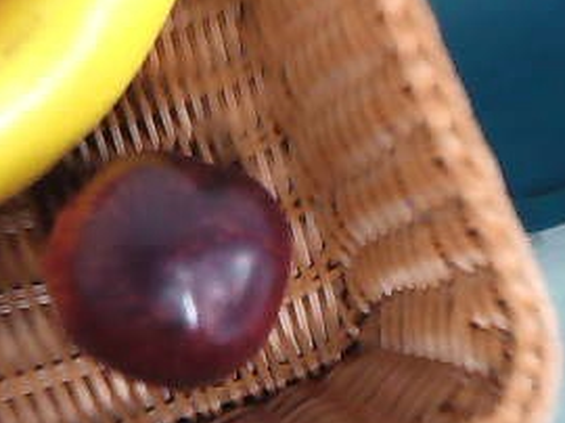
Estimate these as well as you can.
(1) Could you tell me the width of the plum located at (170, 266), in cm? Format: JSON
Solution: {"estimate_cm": 5.9}
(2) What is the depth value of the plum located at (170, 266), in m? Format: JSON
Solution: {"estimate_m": 0.213}
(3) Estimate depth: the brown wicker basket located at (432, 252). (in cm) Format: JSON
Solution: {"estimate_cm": 25.0}
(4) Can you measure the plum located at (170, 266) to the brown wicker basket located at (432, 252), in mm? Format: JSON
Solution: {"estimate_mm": 75}
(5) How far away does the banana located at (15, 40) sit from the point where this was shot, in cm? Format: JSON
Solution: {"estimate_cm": 23.5}
